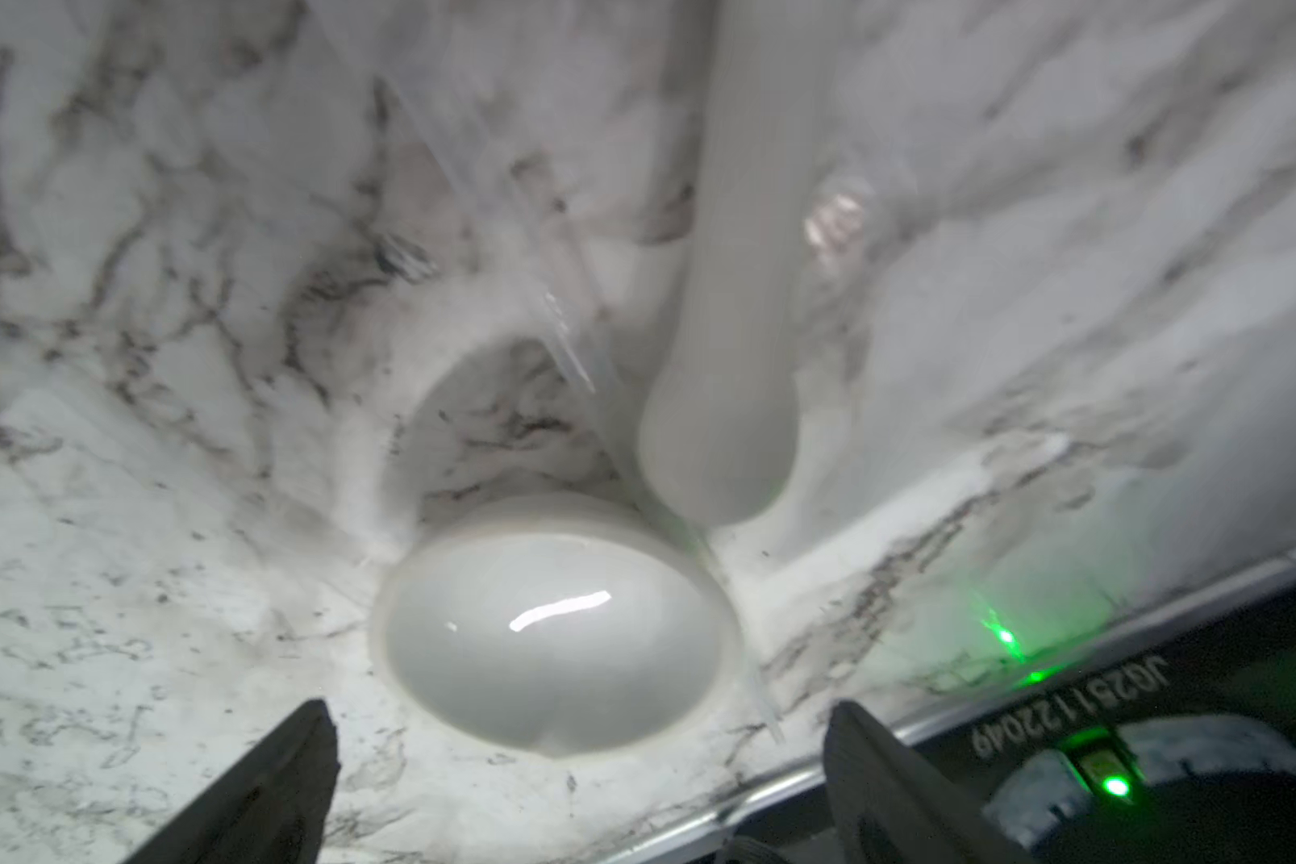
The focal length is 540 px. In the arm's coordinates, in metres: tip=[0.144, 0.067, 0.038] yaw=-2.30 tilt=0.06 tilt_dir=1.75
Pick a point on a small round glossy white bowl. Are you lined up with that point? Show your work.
Small round glossy white bowl: pixel (550, 634)
Spot straight below the gripper: (579, 656)
Gap right in the picture ≈ -0.006 m
Gap up in the picture ≈ 0.005 m
Picture right, in the arm's axes = (cos(yaw), sin(yaw)) = (cos(-2.30), sin(-2.30)) = (-0.666, -0.746)
Picture up, in the arm's axes = (-sin(yaw), cos(yaw)) = (0.746, -0.666)
Move = gap right * picture right + gap up * picture up = -0.006 * (-0.666, -0.746) + 0.005 * (0.746, -0.666) = (0.008, 0.001) m
Target = tip + move = (0.144, 0.067) + (0.008, 0.001) = (0.152, 0.068) m
Length of the move = sqrt(0.008^2 + 0.001^2) = 0.008 m
Lined up (within 0.02 m)? 0.008 < 0.02, so yes
